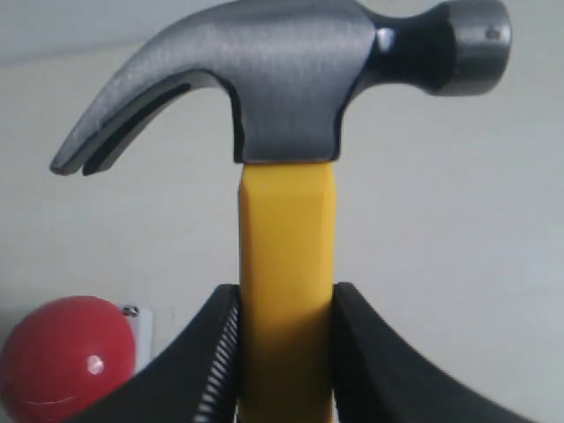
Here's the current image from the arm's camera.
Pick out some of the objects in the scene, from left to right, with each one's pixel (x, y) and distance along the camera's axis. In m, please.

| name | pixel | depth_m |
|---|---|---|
| red ball | [70, 353] | 0.278 |
| white plastic part | [142, 323] | 0.328 |

